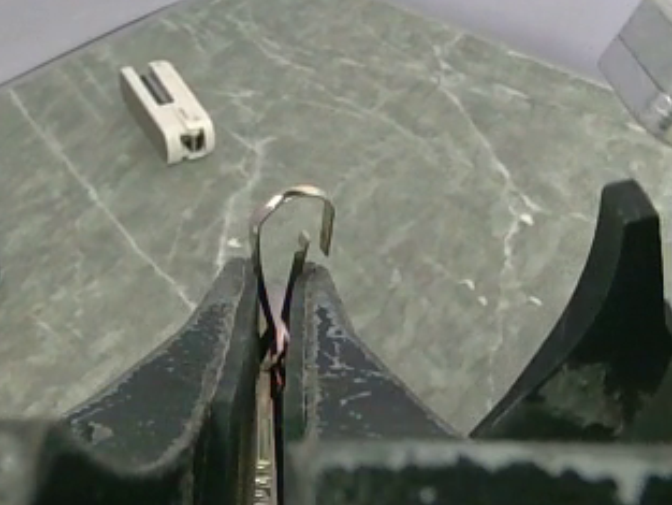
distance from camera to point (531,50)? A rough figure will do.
Roughly 788 millimeters from the viewpoint.
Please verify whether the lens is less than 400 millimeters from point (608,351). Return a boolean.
true
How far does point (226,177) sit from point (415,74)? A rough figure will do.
About 207 millimeters, straight-line.
